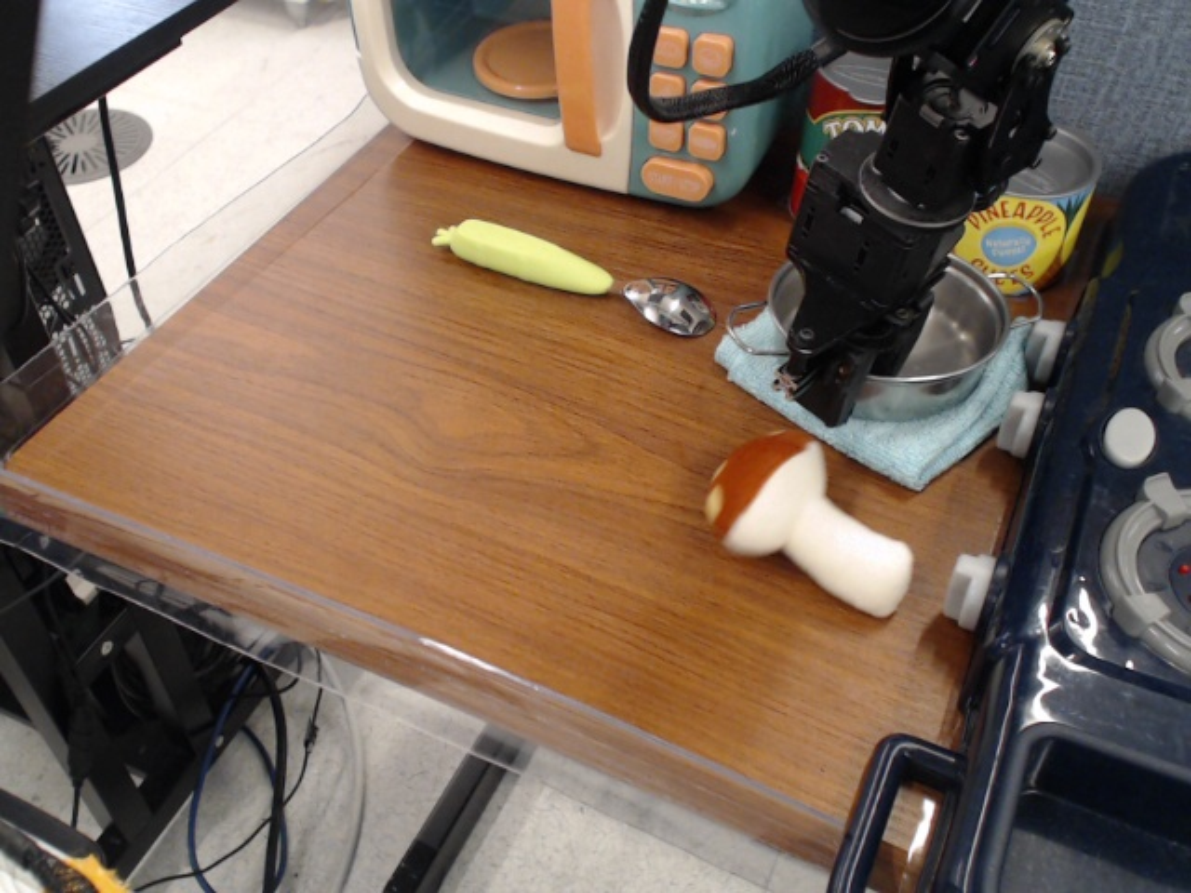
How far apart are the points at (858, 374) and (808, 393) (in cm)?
3.1
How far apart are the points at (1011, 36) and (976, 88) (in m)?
0.017
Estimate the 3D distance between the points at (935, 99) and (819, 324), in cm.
8.6
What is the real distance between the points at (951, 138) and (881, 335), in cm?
12.2
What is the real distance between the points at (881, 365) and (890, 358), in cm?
0.7
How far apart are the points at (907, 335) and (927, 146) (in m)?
0.106
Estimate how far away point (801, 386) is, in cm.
42.0
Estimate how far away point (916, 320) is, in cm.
44.7
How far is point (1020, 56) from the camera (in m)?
0.329
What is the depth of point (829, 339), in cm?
40.4
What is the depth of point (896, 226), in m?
0.381
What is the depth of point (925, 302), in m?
0.444
